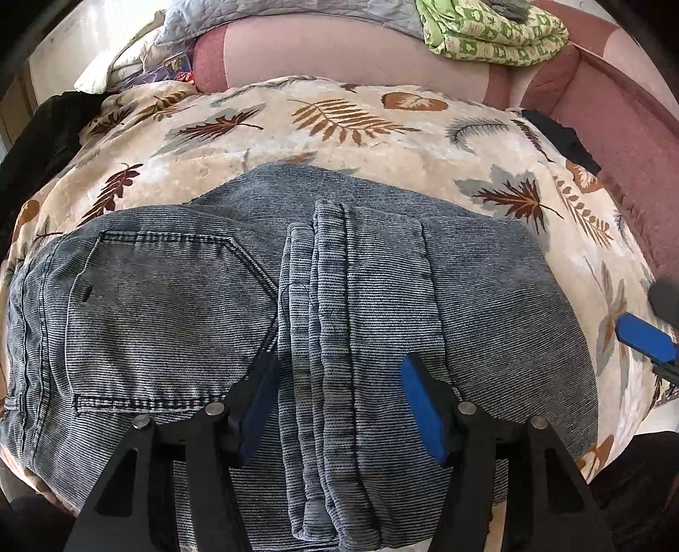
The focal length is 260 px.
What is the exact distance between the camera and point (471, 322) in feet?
0.411

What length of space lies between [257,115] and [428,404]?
0.368 m

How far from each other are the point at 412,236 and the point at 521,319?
0.275ft

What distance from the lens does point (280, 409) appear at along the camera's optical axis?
0.342 ft

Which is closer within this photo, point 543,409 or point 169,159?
point 543,409

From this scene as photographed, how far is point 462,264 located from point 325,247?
0.272ft

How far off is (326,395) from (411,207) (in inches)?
5.04

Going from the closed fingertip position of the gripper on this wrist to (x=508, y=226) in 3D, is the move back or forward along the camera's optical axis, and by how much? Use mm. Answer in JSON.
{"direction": "forward", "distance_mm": 35}

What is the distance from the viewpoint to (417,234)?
14.8 cm

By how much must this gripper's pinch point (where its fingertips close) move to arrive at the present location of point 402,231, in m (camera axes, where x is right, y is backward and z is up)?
(0.037, -0.015, 0.070)

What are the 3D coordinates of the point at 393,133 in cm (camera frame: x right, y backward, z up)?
(6.5, -25.9, 18.5)

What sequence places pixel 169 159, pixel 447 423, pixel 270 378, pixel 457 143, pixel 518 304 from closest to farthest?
pixel 447 423
pixel 270 378
pixel 518 304
pixel 169 159
pixel 457 143

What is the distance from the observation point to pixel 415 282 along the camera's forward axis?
0.133 meters

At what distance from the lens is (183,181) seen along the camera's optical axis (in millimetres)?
200

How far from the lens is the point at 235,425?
0.067 meters

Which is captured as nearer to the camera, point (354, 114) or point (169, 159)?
point (169, 159)

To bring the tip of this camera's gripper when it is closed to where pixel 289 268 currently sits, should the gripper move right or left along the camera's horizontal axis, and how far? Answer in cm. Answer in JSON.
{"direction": "left", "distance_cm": 2.6}

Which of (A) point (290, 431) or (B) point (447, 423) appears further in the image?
(A) point (290, 431)

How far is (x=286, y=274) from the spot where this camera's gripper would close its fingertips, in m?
0.052

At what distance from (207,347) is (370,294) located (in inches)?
3.31

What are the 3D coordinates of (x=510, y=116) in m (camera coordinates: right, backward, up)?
(0.428, -0.428, 0.437)

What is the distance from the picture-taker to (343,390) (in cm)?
10.6

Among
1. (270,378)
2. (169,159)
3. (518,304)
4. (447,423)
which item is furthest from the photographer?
(169,159)

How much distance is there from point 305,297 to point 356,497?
0.095 metres

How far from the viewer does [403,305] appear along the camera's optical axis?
0.126m

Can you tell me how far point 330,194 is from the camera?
165 mm

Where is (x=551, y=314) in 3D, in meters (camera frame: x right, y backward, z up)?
(0.141, -0.129, -0.015)
